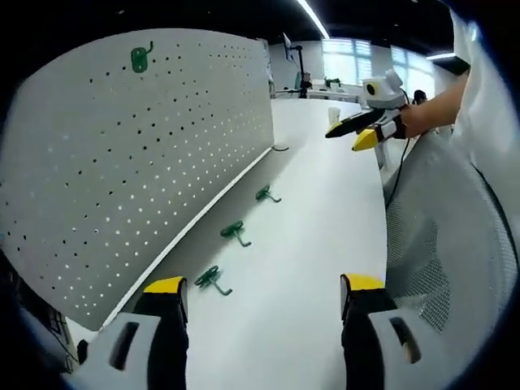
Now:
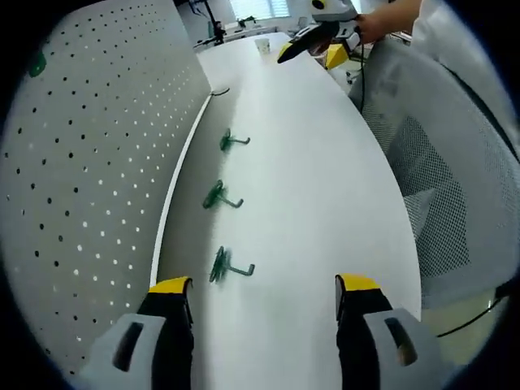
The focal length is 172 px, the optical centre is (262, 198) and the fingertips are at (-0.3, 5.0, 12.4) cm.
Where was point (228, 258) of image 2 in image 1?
[218, 276]
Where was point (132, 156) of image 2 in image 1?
[177, 179]
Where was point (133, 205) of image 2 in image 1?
[161, 215]
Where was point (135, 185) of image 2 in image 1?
[169, 202]
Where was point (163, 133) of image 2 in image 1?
[210, 171]
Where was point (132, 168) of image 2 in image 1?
[172, 188]
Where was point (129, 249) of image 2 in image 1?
[142, 242]
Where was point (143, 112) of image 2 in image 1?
[201, 148]
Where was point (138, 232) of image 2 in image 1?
[155, 235]
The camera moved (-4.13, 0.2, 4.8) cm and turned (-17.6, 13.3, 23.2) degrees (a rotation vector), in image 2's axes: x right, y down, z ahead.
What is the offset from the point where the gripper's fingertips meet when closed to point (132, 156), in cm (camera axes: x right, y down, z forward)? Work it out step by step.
Match in image 1: (177, 179)
Lens distortion: too large to triangulate
Estimated depth ≈ 17.9 cm
Right of the camera ≈ -17.5 cm
Down from the camera ≈ -5.7 cm
Offset = (right, down, depth) - fingertips = (-17.5, -5.7, 17.9) - (-0.3, 5.0, 12.4) = (-17.2, -10.7, 5.5) cm
Between the fingers? no
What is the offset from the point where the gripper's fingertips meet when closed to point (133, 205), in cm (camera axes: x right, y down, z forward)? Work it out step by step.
Match in image 1: (161, 215)
Lens distortion: too large to triangulate
Estimated depth ≈ 17.9 cm
Right of the camera ≈ -16.8 cm
Down from the camera ≈ 1.0 cm
Offset = (right, down, depth) - fingertips = (-16.8, 1.0, 17.9) - (-0.3, 5.0, 12.4) = (-16.5, -4.0, 5.5) cm
Between the fingers? no
